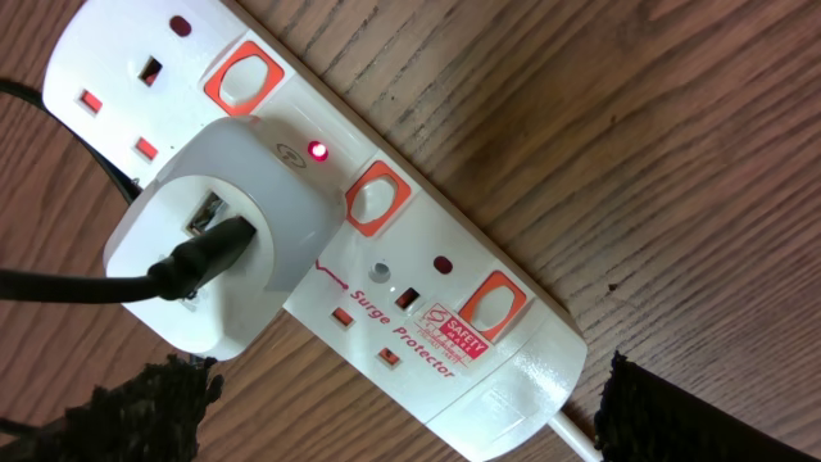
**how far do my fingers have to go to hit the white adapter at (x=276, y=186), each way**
Left by 3.2 centimeters; up by 3.9 centimeters; forward by 2.4 centimeters

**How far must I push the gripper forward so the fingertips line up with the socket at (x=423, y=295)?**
4.6 centimeters

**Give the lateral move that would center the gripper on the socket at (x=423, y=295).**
Right by 0.6 centimeters

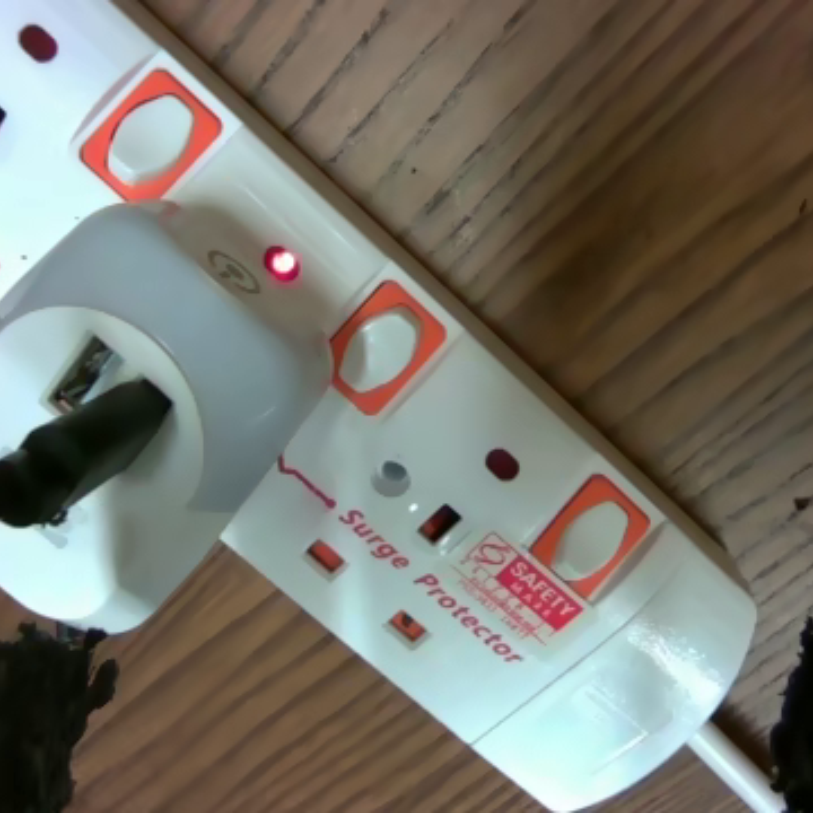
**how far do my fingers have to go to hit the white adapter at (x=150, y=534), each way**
Left by 4.3 centimeters; up by 0.8 centimeters; forward by 1.9 centimeters

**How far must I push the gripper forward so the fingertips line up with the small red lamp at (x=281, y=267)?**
5.5 centimeters

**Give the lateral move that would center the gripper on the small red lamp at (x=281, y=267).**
Left by 2.8 centimeters

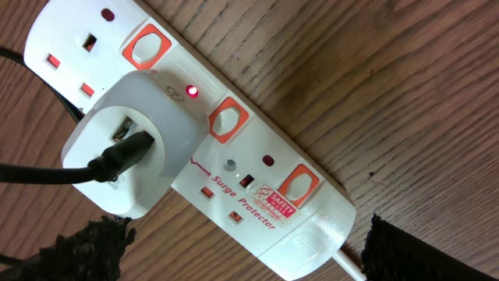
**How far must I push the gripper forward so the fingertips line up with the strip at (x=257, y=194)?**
4.4 centimeters

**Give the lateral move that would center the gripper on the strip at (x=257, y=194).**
Right by 0.6 centimeters

